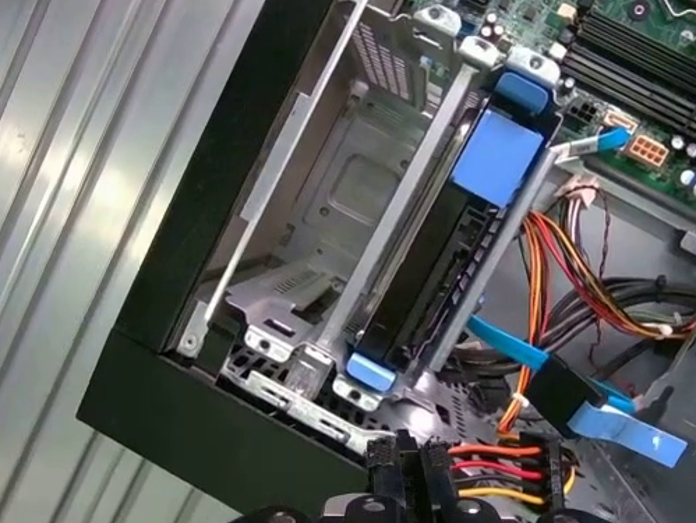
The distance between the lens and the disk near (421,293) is 19 centimeters.
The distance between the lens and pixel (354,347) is 20 centimeters.
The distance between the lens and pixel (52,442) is 39 centimeters.
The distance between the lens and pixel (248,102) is 17 centimeters.
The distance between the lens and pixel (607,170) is 32 centimeters.
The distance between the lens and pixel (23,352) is 39 centimeters.
